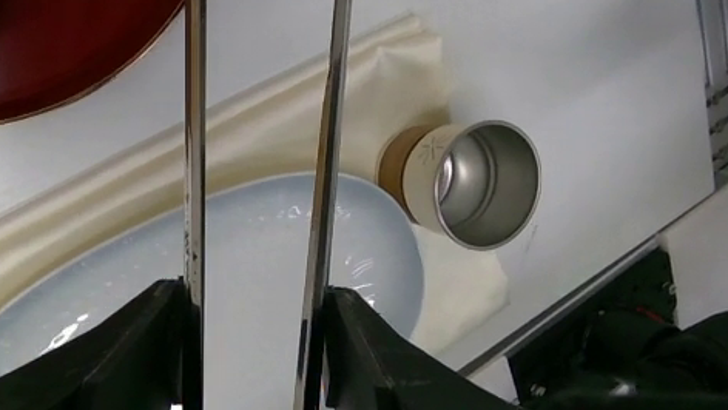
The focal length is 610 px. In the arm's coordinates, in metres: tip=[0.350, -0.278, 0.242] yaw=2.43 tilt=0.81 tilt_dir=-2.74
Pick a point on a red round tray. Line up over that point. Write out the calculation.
Red round tray: pixel (79, 2)
Where the gripper would land: (105, 196)
Error right in the picture: about -0.010 m
Error up in the picture: about 0.105 m
Picture right, in the arm's axes = (cos(yaw), sin(yaw)) = (cos(2.43), sin(2.43)) = (-0.757, 0.653)
Picture up, in the arm's axes = (-sin(yaw), cos(yaw)) = (-0.653, -0.757)
Move = error right * picture right + error up * picture up = -0.010 * (-0.757, 0.653) + 0.105 * (-0.653, -0.757) = (-0.061, -0.086) m
New position = tip + move = (0.350, -0.278) + (-0.061, -0.086) = (0.289, -0.364) m
Length of the move = sqrt((-0.061)^2 + (-0.086)^2) = 0.105 m
Lined up before the move (within 0.02 m)? 0.105 >= 0.02, so no
